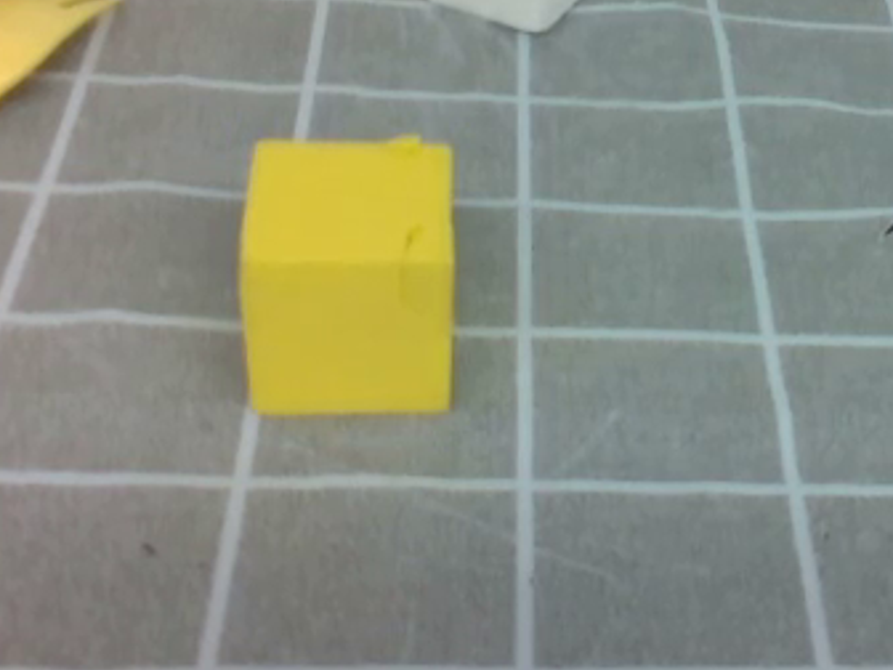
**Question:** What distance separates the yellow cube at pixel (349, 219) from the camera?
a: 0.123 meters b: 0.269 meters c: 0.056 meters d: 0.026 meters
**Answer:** b

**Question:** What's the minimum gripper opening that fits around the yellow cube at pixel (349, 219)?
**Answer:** 0.034 meters

